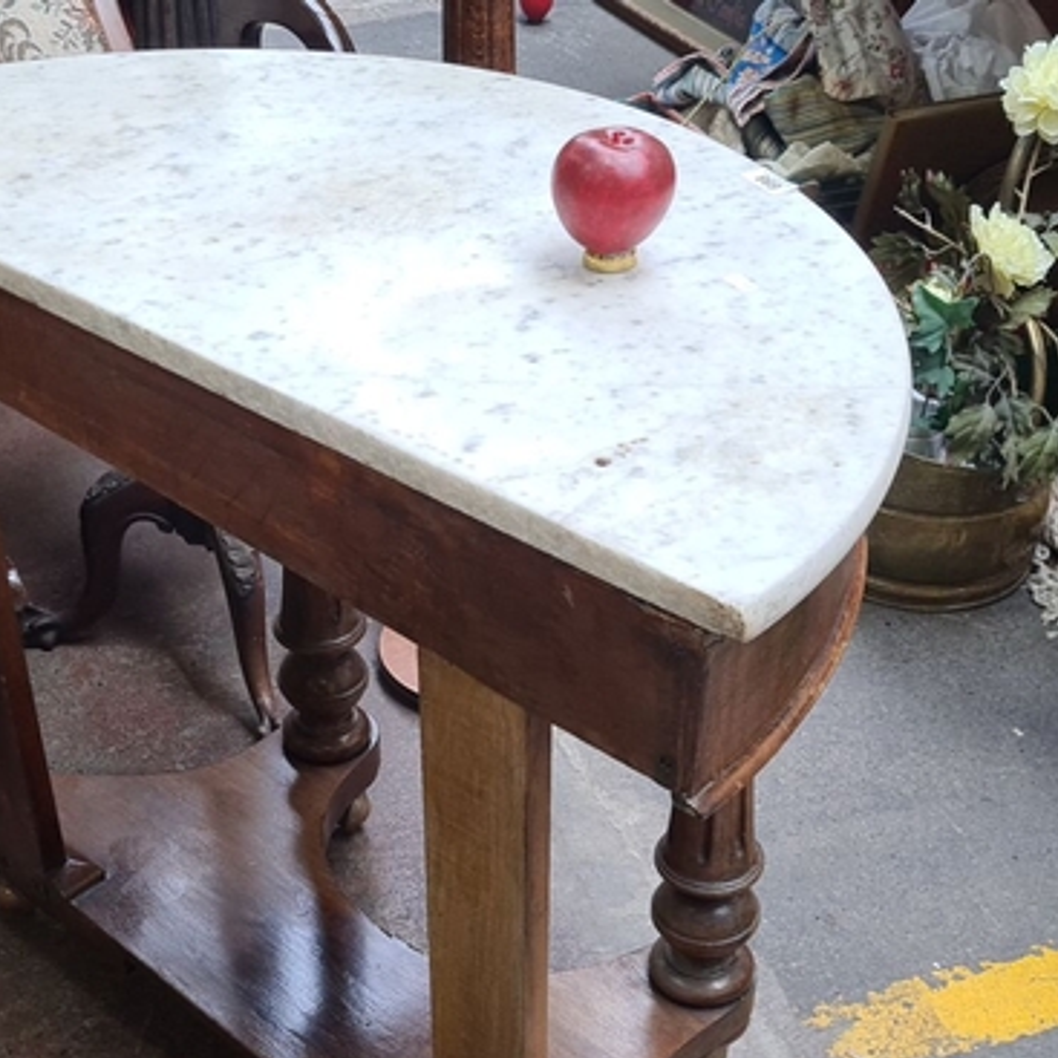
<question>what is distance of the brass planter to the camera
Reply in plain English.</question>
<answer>The z-distance from the camera to the brass planter is 2.85 m.</answer>
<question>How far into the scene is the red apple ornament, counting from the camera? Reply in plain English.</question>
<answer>The camera is separated from the red apple ornament by 1.67 m.</answer>
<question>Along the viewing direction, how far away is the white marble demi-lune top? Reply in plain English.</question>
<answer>The distance between the camera and the white marble demi-lune top comes out to 1.73 m.</answer>
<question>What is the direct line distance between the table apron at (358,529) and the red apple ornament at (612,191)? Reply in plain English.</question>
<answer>The vector from the table apron at (358,529) to the red apple ornament at (612,191) has a length of 0.26 m.</answer>
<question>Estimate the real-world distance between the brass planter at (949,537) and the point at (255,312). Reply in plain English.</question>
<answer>The point at (255,312) lies at a distance from the brass planter at (949,537) of about 1.32 m.</answer>
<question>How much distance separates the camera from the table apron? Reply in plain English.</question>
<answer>The camera is separated from the table apron by 1.66 m.</answer>
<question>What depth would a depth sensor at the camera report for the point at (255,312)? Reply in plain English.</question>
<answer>The estimated depth of the point at (255,312) from the camera is 1.71 m.</answer>
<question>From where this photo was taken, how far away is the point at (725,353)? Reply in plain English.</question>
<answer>The point at (725,353) is at a depth of 1.65 m.</answer>
